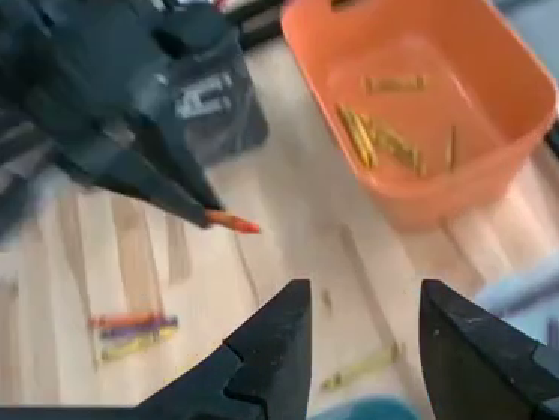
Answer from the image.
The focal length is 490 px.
<question>Not the pixel distance, the real one: how far is the spot at pixel 119,305 from the spot at pixel 430,134 in millimetres?</question>
<answer>400 mm</answer>
<question>Give me the range from the camera to the spot at pixel 507,383. Measure in millimetres.</question>
<answer>63 mm</answer>
<question>How far does the camera sit from the spot at pixel 430,134 in millimetres?</question>
<answer>533 mm</answer>
